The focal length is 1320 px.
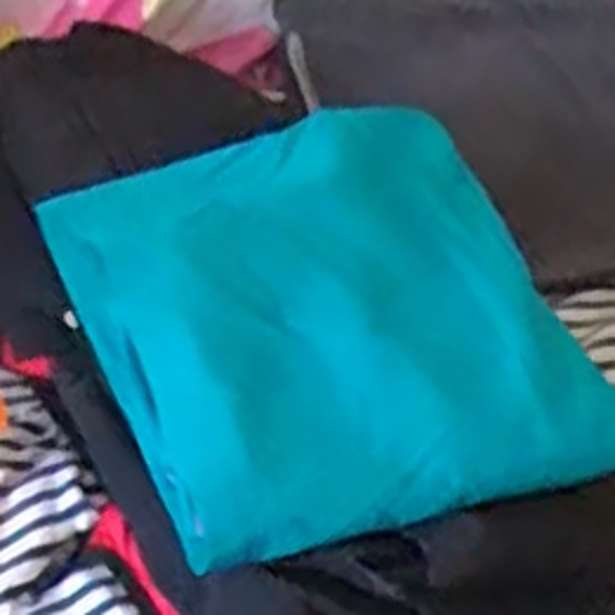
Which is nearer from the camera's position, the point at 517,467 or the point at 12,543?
the point at 517,467

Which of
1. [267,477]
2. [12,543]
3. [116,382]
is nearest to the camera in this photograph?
[267,477]

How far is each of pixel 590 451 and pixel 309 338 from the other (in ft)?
0.517

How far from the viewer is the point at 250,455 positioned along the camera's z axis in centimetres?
62.9

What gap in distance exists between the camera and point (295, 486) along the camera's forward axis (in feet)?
2.061

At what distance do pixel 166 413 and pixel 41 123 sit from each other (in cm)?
44.4

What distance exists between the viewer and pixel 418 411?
2.198 feet

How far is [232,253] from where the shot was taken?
2.334 ft

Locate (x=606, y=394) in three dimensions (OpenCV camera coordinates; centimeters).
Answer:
(16.2, 4.7, 70.9)

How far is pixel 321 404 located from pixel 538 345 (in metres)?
0.142

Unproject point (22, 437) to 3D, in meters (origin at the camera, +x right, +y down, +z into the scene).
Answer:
(-0.183, 0.083, 0.847)

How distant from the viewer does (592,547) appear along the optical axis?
68.1 centimetres

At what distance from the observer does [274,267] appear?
70.8 cm

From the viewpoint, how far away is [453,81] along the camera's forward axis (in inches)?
44.33

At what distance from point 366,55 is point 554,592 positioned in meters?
0.599

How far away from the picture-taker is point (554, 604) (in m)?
0.687

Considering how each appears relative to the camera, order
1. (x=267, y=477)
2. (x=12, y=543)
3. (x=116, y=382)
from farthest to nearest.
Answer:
(x=12, y=543)
(x=116, y=382)
(x=267, y=477)

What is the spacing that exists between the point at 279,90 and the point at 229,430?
2.212 feet

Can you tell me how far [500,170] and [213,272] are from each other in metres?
0.469

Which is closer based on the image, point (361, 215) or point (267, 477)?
point (267, 477)

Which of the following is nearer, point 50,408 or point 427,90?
point 50,408

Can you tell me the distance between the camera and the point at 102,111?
1047 millimetres

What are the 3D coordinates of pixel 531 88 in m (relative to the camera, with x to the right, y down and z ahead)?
(0.192, -0.187, 1.129)
